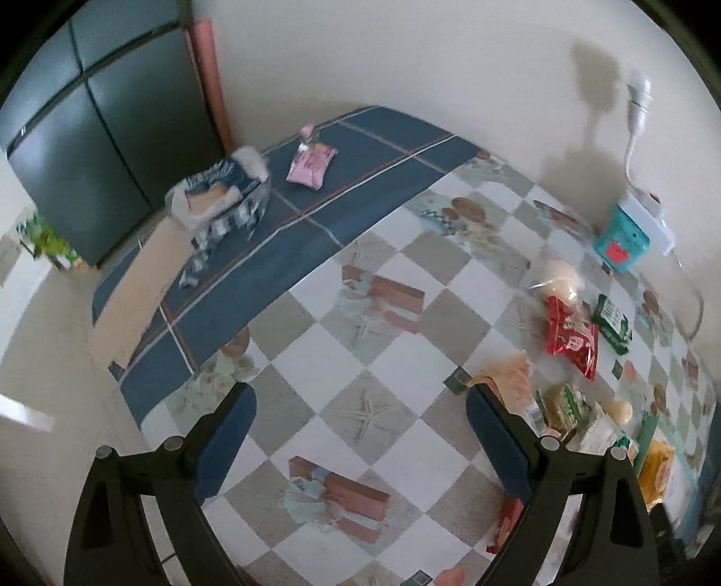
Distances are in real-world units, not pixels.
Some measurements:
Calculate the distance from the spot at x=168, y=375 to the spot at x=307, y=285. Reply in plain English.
Straight-line distance, the spot at x=168, y=375 to the spot at x=307, y=285: 18.4 centimeters.

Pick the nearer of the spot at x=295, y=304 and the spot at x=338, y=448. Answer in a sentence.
Measured from the camera, the closer of the spot at x=295, y=304 and the spot at x=338, y=448 is the spot at x=338, y=448.

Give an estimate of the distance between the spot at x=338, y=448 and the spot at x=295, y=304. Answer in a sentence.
In the real scene, the spot at x=338, y=448 and the spot at x=295, y=304 are separated by 14.7 centimeters, point to point.

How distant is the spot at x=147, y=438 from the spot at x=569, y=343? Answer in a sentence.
The spot at x=569, y=343 and the spot at x=147, y=438 sit about 44.9 centimeters from each other.

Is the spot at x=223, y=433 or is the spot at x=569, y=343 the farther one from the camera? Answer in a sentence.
Comparing the spot at x=223, y=433 with the spot at x=569, y=343, the object at greater depth is the spot at x=569, y=343.

